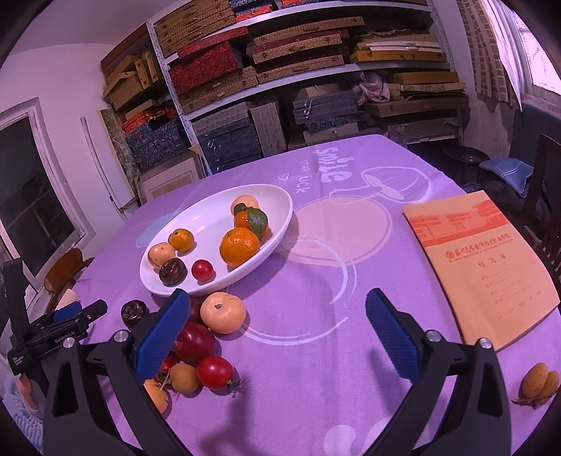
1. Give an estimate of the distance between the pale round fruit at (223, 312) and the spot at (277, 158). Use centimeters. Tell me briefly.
Looks like 54.5cm.
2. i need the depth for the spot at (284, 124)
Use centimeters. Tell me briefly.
Somewhere near 129.8cm.
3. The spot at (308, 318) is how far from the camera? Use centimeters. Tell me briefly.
About 18.3cm from the camera.
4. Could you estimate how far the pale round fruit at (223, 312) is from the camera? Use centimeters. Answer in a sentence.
I'd say 18.1cm.
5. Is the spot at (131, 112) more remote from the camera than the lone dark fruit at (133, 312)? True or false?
True.
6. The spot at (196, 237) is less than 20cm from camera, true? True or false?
False.
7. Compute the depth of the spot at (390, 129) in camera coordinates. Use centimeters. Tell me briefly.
104.7cm.
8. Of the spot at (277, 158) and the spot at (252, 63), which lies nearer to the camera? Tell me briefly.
The spot at (277, 158), I think.
